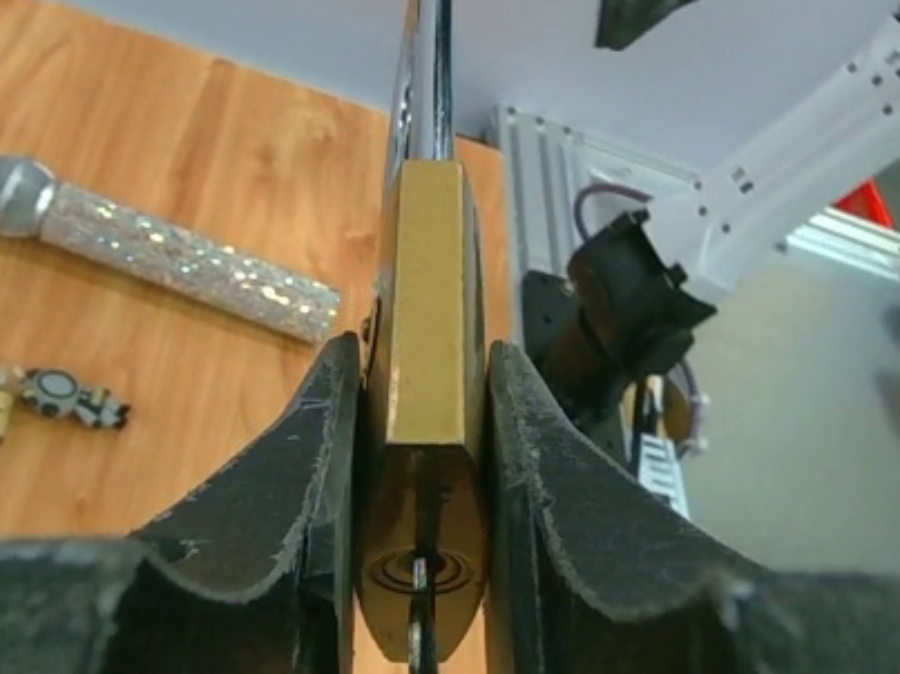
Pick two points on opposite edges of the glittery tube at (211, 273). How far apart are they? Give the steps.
Physical size ≈ 18.5 cm
Edge pixels: (48, 209), (333, 321)
Size in pixels = sqrt((333 - 48)^2 + (321 - 209)^2) = 306 px
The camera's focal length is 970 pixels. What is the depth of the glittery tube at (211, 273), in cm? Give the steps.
Distance = focal length * physical size / size in pixels = 970 * 18.5 / 306 = 58.6 cm
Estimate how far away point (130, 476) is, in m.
0.525
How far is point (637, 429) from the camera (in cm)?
70.2
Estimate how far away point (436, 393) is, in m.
0.104
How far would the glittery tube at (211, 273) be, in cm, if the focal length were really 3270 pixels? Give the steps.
Distance = focal length * physical size / size in pixels = 3270 * 18.5 / 306 = 197.7 cm
